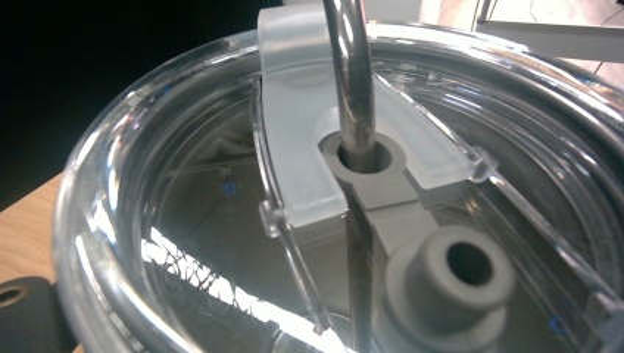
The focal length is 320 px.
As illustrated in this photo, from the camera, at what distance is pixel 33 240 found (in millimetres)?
385

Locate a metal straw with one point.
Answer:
[352,81]

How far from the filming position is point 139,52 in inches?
52.12

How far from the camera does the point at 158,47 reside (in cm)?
139.4

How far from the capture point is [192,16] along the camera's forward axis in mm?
1453

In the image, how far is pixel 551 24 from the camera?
1378 millimetres

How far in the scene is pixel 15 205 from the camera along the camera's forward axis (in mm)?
437

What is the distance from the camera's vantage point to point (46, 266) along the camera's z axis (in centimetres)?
35.5
